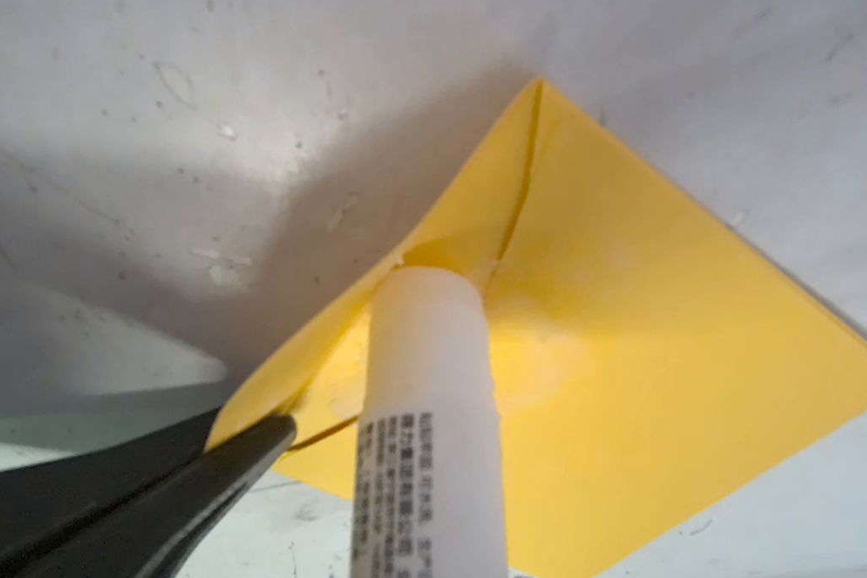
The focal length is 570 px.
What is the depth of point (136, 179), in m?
0.100
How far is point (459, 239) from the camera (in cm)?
10.6
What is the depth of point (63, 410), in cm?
13.7
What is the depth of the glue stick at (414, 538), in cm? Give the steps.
Real span: about 2.3 cm
Endpoints: (351, 538), (505, 538)
Span in pixels = 505 - 351 = 154 px
Distance = focal length * real span / span in pixels = 570 * 2.3 / 154 = 8.5 cm
